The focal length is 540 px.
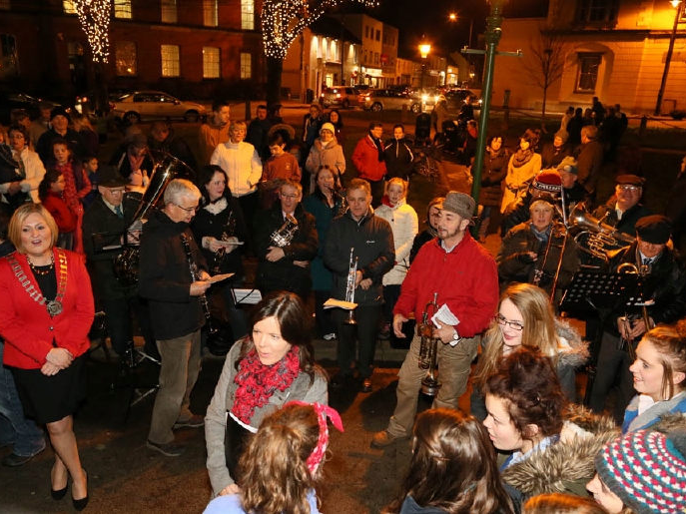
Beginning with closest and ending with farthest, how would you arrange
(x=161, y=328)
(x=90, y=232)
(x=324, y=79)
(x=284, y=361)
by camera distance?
(x=284, y=361) → (x=161, y=328) → (x=90, y=232) → (x=324, y=79)

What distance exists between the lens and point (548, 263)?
5.13 m

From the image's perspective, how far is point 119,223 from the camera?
5472 millimetres

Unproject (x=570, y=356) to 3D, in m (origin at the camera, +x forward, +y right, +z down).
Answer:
(3.47, 1.45, 0.64)

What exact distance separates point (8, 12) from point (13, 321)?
114 feet

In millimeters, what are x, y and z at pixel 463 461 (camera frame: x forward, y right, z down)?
(2205, 491, 833)

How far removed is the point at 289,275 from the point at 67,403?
8.64ft

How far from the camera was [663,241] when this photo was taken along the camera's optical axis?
446 centimetres

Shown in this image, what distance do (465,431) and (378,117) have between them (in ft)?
102

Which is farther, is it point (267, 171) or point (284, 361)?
point (267, 171)

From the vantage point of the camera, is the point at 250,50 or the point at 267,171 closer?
the point at 267,171

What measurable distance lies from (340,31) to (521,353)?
2364 inches

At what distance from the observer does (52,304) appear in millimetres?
3628

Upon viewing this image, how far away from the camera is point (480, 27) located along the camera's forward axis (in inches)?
2582

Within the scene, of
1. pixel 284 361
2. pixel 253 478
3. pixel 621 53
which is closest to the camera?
pixel 253 478

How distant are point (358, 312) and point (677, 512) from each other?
3.73 m

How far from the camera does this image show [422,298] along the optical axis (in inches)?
174

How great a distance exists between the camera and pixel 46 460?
437cm

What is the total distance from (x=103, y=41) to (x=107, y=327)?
28052 mm

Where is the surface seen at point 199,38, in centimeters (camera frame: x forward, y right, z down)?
(3884, -1040, -1581)

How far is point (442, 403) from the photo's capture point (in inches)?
172

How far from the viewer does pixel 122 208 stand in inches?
221

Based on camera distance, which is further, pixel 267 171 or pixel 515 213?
pixel 267 171
